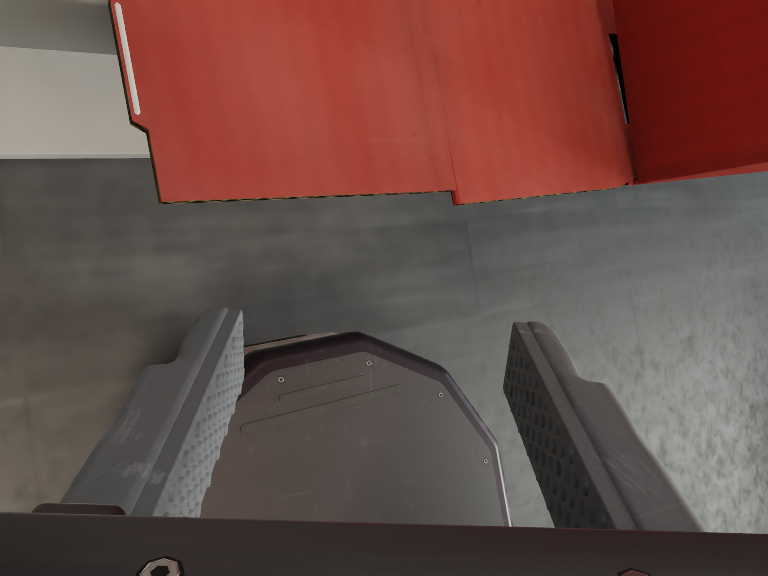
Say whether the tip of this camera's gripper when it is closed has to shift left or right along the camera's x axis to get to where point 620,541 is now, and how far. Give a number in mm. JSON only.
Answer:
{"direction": "right", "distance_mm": 29}

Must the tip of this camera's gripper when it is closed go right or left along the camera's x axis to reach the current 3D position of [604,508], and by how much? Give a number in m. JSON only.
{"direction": "right", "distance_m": 0.036}

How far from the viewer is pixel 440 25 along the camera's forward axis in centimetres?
18.6

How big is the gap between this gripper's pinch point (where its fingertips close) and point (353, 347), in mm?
618

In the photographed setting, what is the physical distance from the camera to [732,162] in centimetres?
19.7

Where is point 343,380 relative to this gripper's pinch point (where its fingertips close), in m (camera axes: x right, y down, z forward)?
(-0.046, 0.095, 0.600)

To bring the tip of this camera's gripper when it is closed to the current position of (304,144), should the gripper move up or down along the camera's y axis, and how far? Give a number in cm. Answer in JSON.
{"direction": "up", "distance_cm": 5.1}

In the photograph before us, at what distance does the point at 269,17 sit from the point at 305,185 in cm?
4.2

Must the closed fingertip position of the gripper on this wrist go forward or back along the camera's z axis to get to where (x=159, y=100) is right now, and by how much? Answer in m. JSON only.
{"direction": "back", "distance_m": 0.023}

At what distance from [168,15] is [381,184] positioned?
0.06m

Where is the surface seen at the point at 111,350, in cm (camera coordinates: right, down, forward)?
(-37.3, 8.6, 87.5)

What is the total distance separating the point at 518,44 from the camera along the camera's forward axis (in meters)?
0.20

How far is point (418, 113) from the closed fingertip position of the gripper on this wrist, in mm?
67

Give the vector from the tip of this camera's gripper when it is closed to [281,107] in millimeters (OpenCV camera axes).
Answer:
(-23, -60, -7)

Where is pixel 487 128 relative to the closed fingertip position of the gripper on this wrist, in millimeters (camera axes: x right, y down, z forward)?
(33, -64, 28)

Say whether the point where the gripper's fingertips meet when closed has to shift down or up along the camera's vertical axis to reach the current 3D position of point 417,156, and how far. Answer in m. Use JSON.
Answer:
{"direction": "up", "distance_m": 0.052}

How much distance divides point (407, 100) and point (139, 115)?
72 mm

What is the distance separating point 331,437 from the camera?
749mm

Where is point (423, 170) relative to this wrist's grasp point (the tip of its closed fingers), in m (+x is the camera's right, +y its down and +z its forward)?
(0.013, -0.048, 0.014)

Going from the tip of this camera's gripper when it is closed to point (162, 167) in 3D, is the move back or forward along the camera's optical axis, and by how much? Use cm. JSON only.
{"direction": "back", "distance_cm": 2.4}
